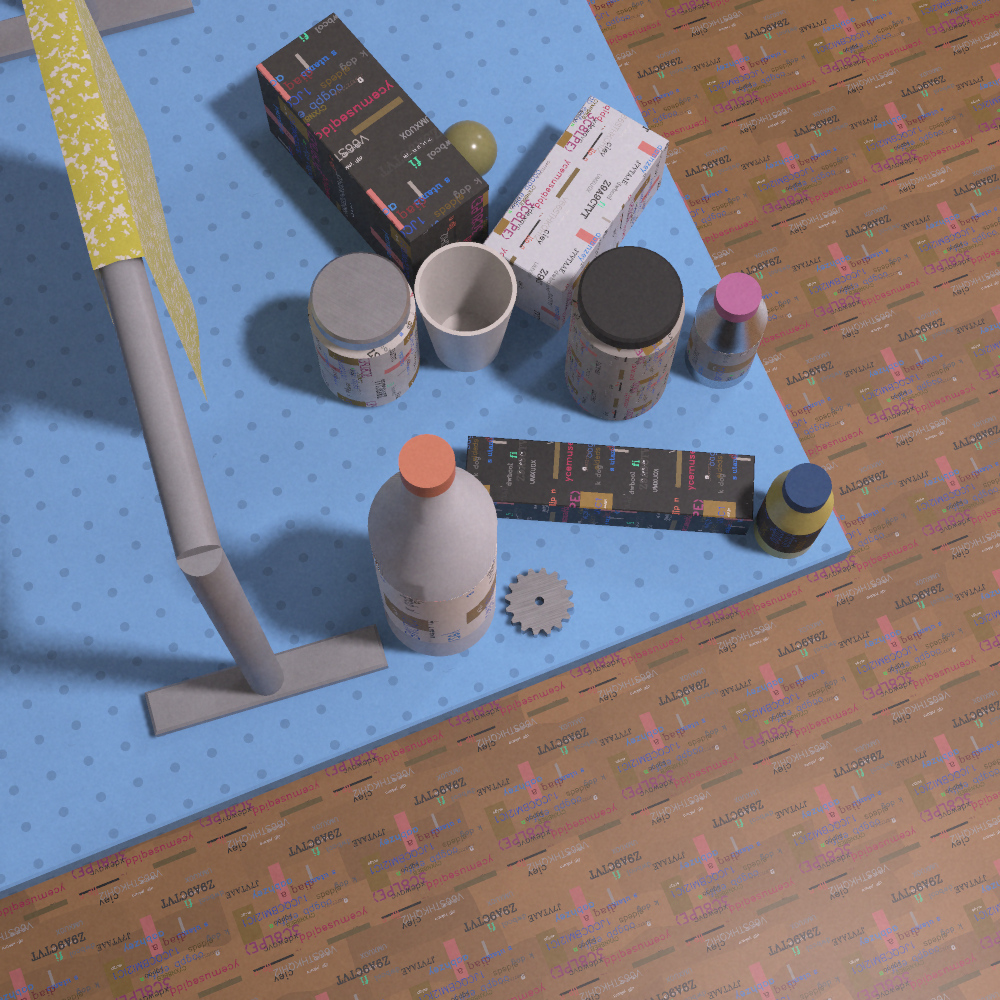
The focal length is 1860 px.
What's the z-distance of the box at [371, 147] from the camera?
approx. 1.27 m
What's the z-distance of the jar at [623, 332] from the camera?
approx. 1.17 m
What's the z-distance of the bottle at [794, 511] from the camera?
approx. 1.20 m
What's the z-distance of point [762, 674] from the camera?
approx. 2.20 m
